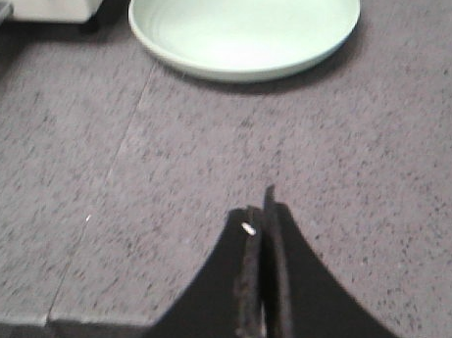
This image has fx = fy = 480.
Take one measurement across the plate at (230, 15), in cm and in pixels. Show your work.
Physical size ≈ 19.0 cm
Opposite edges: (128, 15), (358, 15)
Size in the image = 358 - 128 = 230 px
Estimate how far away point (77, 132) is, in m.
0.341
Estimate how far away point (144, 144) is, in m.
0.332
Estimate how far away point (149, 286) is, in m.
0.255
